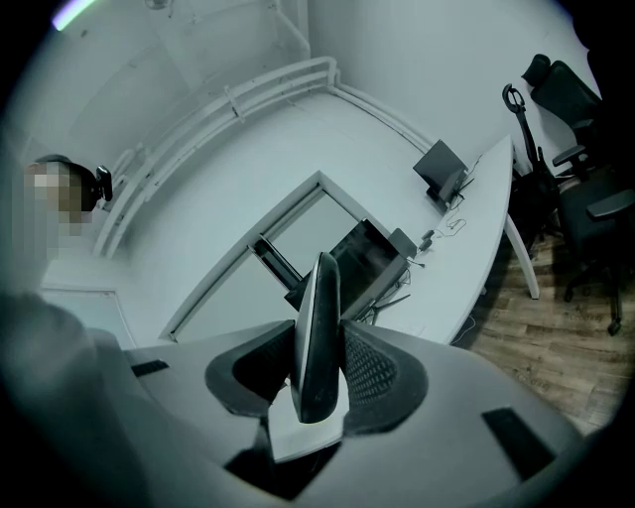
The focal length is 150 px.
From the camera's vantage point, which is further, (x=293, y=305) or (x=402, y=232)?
(x=402, y=232)

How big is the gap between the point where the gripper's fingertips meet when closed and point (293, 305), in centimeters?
66.8

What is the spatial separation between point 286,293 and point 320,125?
5.280ft

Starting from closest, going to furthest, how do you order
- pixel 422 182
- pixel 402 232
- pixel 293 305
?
pixel 293 305, pixel 402 232, pixel 422 182

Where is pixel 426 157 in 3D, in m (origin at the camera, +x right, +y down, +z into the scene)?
(0.844, -0.728, 0.911)

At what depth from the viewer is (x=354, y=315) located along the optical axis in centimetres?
73.1

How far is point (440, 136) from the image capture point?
1167 millimetres

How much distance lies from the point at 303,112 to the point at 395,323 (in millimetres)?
2037

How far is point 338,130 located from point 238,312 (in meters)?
1.884

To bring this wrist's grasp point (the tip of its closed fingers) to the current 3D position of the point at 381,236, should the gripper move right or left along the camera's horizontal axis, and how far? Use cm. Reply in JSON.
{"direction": "right", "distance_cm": 35.0}

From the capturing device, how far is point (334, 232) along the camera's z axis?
1240 mm

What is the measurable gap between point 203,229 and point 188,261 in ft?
0.974

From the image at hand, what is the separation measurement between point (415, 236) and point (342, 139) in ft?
3.552

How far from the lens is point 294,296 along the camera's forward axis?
72.8cm

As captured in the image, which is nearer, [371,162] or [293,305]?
[293,305]

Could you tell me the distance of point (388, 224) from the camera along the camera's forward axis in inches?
41.41

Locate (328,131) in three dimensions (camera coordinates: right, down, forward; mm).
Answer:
(106, -1153, 1232)

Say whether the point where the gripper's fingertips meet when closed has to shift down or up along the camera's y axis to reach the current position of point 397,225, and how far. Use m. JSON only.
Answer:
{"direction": "up", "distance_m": 0.240}

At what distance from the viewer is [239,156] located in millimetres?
1181

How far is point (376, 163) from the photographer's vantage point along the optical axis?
3.818 ft

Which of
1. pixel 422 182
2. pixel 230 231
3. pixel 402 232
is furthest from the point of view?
pixel 422 182

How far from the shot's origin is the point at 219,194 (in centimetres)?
111.0

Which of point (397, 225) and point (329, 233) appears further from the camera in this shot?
point (329, 233)

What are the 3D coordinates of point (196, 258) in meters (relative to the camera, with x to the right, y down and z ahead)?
(-0.968, 0.065, 1.012)

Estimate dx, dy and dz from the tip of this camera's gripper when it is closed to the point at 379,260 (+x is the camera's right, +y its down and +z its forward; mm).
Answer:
(333, 0, 654)

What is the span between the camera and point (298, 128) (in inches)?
48.85

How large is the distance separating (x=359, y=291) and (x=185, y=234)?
144.5 cm
